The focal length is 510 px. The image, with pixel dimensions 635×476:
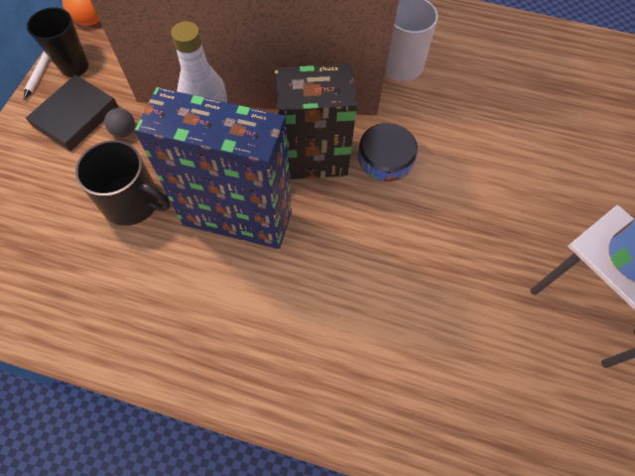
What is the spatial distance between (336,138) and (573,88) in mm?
441

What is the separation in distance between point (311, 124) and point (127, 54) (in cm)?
29.3

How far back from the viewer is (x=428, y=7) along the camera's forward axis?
0.771 metres

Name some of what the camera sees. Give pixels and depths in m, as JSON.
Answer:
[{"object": "mug", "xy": [115, 174], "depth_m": 0.729}, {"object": "ball", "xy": [119, 122], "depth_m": 0.741}, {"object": "box", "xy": [71, 112], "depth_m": 0.767}]

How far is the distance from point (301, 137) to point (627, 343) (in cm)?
49.7

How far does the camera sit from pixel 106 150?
0.681m

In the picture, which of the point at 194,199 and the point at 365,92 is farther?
the point at 365,92

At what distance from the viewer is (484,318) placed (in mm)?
664

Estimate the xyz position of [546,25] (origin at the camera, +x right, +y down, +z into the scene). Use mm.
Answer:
(400, -372, 888)

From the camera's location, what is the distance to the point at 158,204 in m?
0.698

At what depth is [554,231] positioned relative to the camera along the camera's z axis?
2.360ft

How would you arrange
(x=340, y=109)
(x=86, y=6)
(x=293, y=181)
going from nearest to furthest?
(x=340, y=109) < (x=293, y=181) < (x=86, y=6)

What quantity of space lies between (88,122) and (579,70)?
0.791m

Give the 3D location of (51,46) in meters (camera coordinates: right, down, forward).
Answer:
(-0.394, -0.284, 0.752)

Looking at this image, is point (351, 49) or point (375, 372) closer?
point (375, 372)

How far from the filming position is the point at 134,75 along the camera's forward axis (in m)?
0.750

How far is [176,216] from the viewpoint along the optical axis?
0.720 m

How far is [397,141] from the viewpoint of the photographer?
73.8 centimetres
